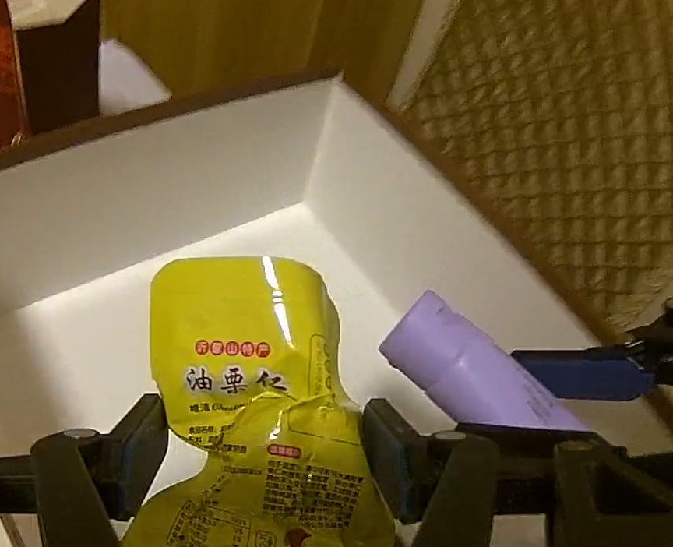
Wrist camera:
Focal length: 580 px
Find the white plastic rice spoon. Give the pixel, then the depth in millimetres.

I don't see a white plastic rice spoon.

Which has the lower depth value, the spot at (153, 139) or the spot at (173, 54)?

the spot at (153, 139)

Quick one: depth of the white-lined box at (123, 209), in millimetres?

about 294mm

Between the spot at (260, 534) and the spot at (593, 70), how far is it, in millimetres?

about 611mm

